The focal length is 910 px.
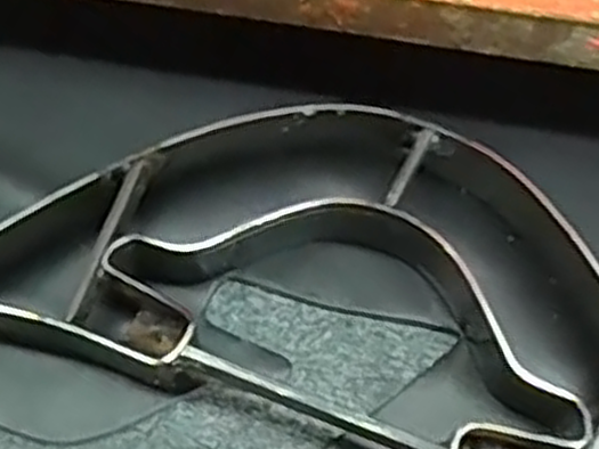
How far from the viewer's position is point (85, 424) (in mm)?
307

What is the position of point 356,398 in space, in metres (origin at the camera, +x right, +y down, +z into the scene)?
(0.019, 0.061, 0.315)

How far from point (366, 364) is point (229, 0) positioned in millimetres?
134

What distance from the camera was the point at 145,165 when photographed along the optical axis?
1.041ft

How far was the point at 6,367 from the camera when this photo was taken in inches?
12.45

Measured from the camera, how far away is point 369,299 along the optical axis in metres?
0.329

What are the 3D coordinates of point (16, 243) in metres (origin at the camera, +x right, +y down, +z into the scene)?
(-0.097, 0.007, 0.308)

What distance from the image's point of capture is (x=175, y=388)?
12.33 inches

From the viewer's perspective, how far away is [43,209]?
308 millimetres

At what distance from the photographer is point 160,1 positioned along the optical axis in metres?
0.323

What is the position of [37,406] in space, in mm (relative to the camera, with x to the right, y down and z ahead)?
(-92, 64, 310)

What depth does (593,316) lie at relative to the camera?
0.324 m

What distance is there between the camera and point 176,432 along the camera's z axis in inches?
12.09
